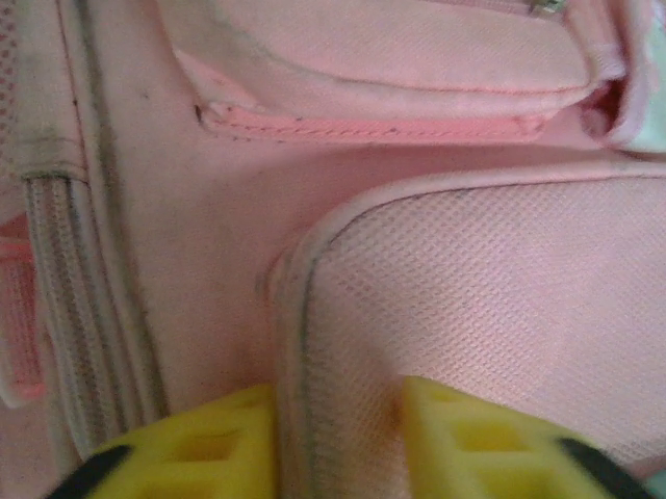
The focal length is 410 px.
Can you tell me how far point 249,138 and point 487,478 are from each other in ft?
0.279

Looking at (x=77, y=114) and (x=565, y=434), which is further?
(x=77, y=114)

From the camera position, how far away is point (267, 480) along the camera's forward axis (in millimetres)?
68

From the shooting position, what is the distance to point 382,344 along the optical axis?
0.288ft

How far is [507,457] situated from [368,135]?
0.078 metres

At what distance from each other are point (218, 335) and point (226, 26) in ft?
0.219

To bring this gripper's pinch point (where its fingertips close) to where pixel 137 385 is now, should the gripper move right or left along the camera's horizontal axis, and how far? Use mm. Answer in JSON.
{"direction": "left", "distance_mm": 46}

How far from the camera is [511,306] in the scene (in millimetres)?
99

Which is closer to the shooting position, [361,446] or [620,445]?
[361,446]

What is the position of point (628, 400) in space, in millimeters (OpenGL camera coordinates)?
(85, -44, -117)

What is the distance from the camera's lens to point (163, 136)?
0.309 feet

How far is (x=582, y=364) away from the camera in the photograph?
0.110m

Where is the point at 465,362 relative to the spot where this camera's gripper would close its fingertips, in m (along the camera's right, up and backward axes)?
(0.028, 0.008, -0.001)

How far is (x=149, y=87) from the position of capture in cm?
9.4

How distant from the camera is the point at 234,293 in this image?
0.309ft

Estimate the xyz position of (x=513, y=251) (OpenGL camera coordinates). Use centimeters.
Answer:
(4.4, 0.0, -10.0)

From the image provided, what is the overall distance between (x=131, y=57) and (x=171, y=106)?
0.014m

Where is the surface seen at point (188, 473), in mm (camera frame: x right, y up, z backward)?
(-22, -33, -60)

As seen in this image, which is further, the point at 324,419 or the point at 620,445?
the point at 620,445

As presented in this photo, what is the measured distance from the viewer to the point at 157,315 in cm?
9.1

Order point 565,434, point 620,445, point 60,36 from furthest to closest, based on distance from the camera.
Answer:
point 620,445 → point 60,36 → point 565,434

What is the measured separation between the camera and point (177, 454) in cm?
6.6

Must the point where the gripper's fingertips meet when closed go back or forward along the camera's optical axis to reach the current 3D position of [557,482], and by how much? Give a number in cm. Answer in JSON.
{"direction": "back", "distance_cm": 3.9}

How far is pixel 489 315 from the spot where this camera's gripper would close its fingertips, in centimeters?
4.0

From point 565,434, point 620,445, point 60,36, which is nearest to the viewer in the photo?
point 565,434

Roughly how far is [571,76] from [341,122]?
70mm

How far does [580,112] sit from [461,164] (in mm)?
48
